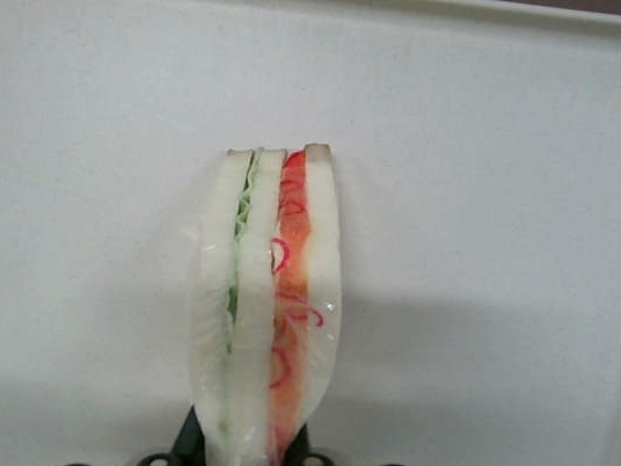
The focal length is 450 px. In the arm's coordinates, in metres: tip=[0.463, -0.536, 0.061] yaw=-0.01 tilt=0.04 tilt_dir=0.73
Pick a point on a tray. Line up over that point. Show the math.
Tray: pixel (484, 126)
Spot straight below the gripper: (250, 428)
Offset right in the picture ≈ 0.106 m
Offset up in the picture ≈ 0.116 m
Picture right, in the arm's axes = (cos(yaw), sin(yaw)) = (cos(-0.01), sin(-0.01)) = (1.000, -0.010)
Picture up, in the arm's axes = (-sin(yaw), cos(yaw)) = (0.010, 1.000)
Move = offset right * picture right + offset up * picture up = 0.106 * (1.000, -0.010) + 0.116 * (0.010, 1.000) = (0.107, 0.115) m
Goal = tip + move = (0.463, -0.536) + (0.107, 0.115) = (0.570, -0.421) m
Length of the move = sqrt(0.107^2 + 0.115^2) = 0.157 m
Lined up already (within 0.02 m)? 0.157 >= 0.02, so no
